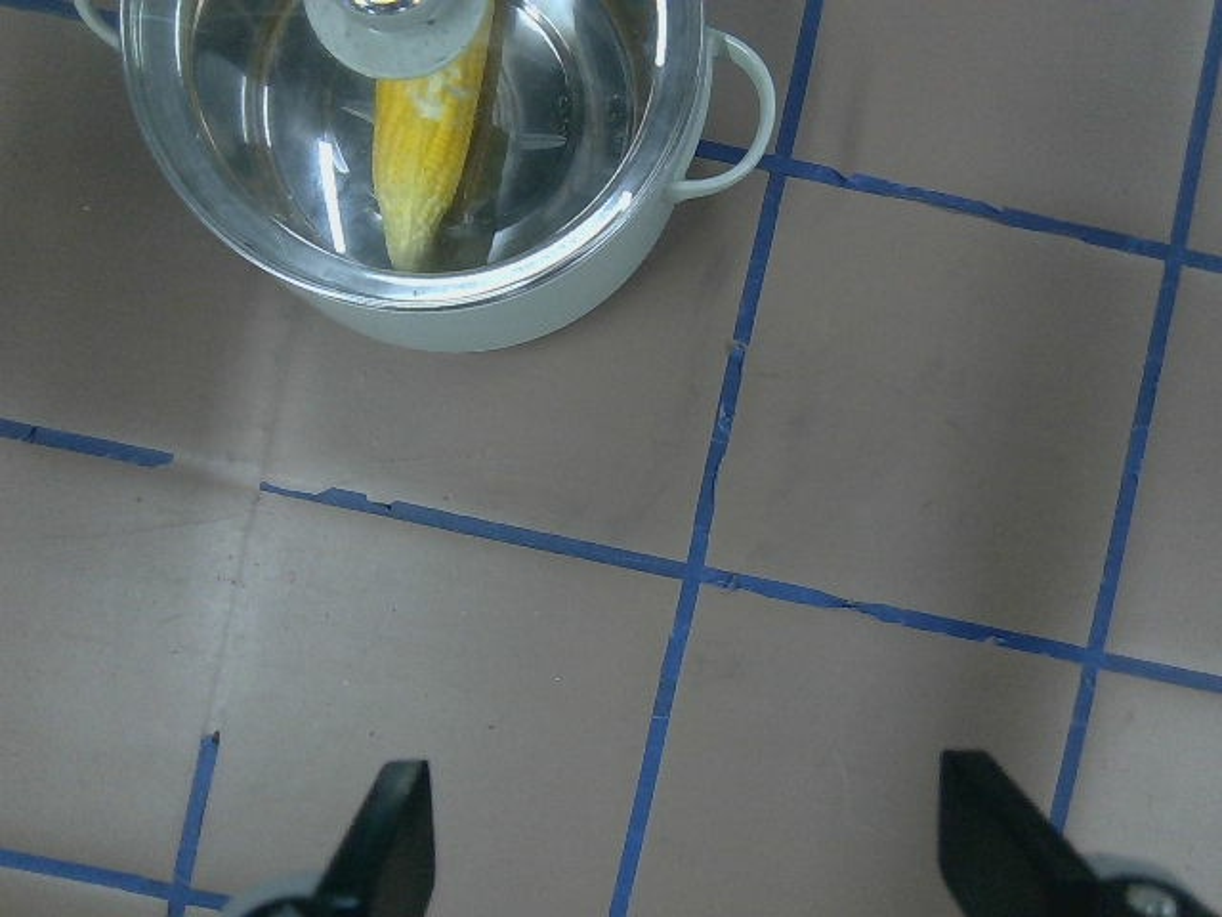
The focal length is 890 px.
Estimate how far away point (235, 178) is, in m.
0.375
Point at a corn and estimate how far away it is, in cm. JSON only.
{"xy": [426, 113], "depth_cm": 40.5}
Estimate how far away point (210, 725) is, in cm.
50.1
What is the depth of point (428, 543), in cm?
50.5
